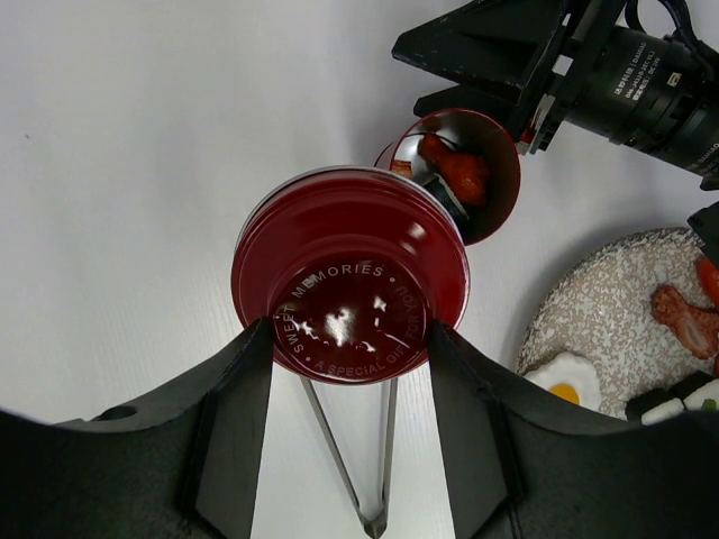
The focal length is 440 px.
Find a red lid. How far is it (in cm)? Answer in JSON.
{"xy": [351, 255], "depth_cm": 12.8}
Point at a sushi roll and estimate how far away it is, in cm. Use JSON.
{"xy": [657, 404], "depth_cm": 38.0}
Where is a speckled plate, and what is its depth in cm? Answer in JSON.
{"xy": [595, 317], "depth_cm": 38.6}
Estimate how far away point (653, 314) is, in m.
0.386
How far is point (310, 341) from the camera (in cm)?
14.0
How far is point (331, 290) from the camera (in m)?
0.133
